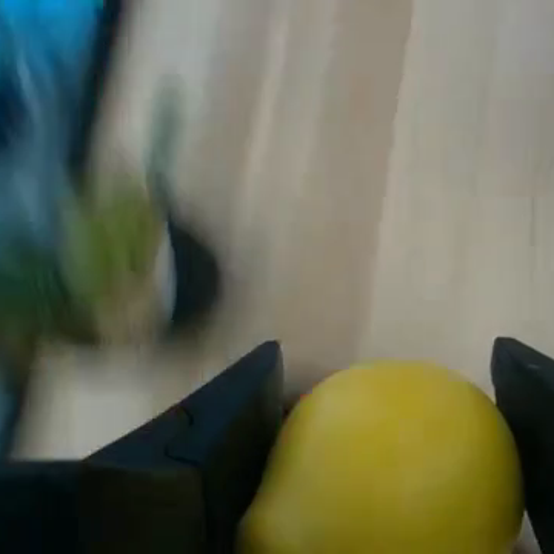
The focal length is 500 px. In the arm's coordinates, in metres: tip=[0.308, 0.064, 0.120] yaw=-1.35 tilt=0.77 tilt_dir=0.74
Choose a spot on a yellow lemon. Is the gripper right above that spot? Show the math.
Yellow lemon: pixel (394, 460)
Spot straight below the gripper: (480, 404)
Error right in the image ≈ 0.014 m (measured in the arm's xy plane; from this camera angle, the point appears left of the landing spot)
Error up in the image ≈ -0.018 m
Image right, in the arm's axes = (cos(yaw), sin(yaw)) = (cos(-1.35), sin(-1.35)) = (0.219, -0.976)
Image up, in the arm's axes = (-sin(yaw), cos(yaw)) = (0.976, 0.219)
Move = error right × image right + error up × image up = 0.014 × (0.219, -0.976) + (-0.018) × (0.976, 0.219) = (-0.015, -0.018) m
Goal = tip + move = (0.308, 0.064) + (-0.015, -0.018) = (0.293, 0.046) m
Length of the move = √((-0.015)² + (-0.018)²) = 0.023 m
Lined up (within 0.02 m)? 0.023 ≥ 0.02, so no
